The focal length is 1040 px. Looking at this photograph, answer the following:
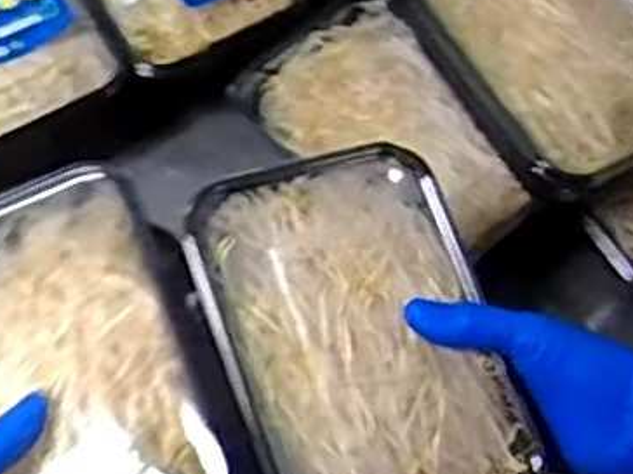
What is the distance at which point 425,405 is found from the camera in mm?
451

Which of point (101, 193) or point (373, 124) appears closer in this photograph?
point (101, 193)

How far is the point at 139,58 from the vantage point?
0.640m

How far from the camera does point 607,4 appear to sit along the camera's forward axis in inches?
22.30

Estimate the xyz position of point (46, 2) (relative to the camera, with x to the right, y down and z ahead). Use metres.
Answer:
(-0.163, -0.142, 0.647)

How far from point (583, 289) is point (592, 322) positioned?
0.027m

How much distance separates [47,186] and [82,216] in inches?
0.85

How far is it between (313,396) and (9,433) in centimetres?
13.3

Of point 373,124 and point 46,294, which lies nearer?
point 46,294

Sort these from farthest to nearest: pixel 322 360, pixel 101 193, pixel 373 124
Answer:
pixel 373 124
pixel 101 193
pixel 322 360

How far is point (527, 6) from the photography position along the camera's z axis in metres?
0.559

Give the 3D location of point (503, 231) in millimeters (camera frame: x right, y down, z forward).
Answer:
(106, -3, 584)

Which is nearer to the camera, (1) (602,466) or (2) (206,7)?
(1) (602,466)

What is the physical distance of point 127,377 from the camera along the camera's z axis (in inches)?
18.27

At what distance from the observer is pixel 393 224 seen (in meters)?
0.481

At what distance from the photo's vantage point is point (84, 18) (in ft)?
2.107

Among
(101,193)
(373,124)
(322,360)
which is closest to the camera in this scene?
(322,360)

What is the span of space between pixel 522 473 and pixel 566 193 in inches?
5.63

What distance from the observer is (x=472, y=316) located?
17.88 inches

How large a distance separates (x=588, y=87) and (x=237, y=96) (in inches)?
8.09

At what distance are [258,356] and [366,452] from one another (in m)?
0.061

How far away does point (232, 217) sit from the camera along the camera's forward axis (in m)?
0.459

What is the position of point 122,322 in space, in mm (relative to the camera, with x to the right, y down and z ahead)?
(-86, 38, 467)
